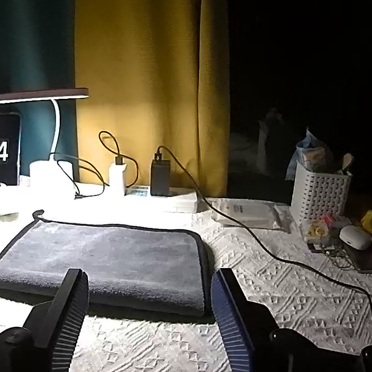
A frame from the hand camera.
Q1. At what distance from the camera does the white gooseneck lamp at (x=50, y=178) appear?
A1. 0.616 metres.

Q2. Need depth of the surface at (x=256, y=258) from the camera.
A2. 0.498 metres.

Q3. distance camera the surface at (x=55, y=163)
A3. 0.627 metres.

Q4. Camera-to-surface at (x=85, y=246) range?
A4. 0.465 metres.

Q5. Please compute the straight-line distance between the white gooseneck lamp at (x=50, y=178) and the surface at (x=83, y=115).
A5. 0.154 metres.

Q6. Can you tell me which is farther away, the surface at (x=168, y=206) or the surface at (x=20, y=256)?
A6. The surface at (x=168, y=206).

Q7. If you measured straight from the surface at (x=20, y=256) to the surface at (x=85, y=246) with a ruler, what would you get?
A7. 0.102 metres.

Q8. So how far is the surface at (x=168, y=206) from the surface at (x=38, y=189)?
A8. 0.276 metres.

